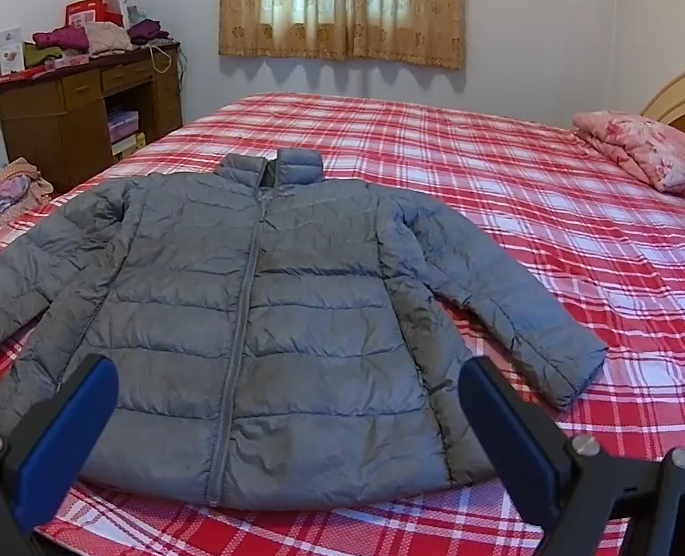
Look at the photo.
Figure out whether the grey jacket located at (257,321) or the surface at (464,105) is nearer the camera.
grey jacket located at (257,321)
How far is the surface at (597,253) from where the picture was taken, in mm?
608
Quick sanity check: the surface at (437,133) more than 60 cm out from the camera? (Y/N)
Y
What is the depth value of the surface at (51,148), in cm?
156.8
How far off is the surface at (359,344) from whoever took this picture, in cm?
40.7
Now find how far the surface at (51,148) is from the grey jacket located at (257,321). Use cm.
187.4
